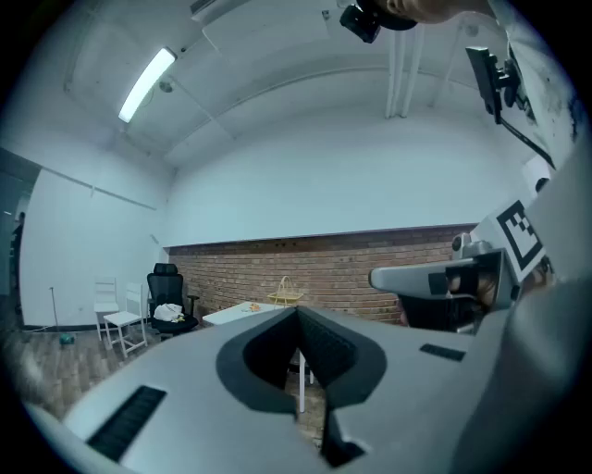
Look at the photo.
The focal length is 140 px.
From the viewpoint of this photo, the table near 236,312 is 1.09 metres away.
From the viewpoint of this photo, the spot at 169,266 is 1.61 metres away.
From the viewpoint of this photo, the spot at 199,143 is 1.81 metres away.
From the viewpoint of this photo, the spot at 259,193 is 1.48 metres away.
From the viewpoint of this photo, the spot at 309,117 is 1.48 metres away.
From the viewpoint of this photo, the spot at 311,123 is 1.45 metres away.
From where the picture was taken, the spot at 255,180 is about 1.53 metres away.
